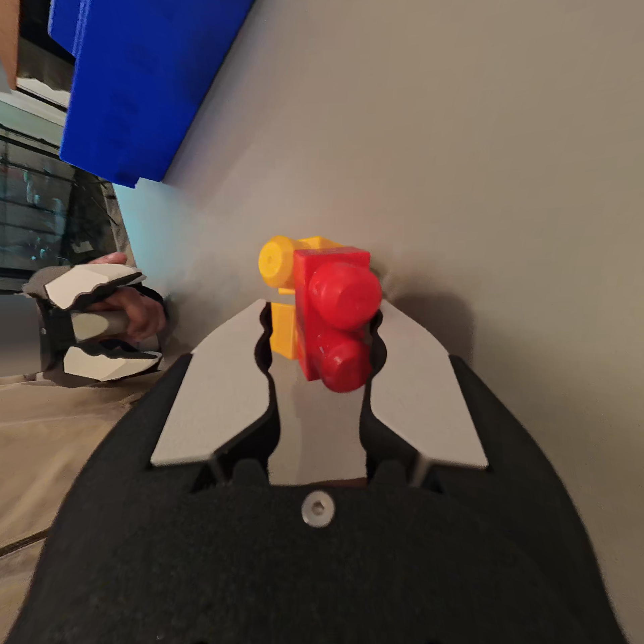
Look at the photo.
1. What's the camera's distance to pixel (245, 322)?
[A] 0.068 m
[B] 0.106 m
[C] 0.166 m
[B]
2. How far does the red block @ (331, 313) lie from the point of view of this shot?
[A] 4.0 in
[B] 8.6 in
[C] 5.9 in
[A]
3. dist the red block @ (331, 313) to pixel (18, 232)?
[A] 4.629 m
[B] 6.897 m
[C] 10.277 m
[A]
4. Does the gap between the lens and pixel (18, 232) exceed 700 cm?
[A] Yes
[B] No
[B]
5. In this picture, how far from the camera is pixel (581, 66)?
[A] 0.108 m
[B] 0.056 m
[A]
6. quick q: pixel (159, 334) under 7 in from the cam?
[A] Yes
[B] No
[B]
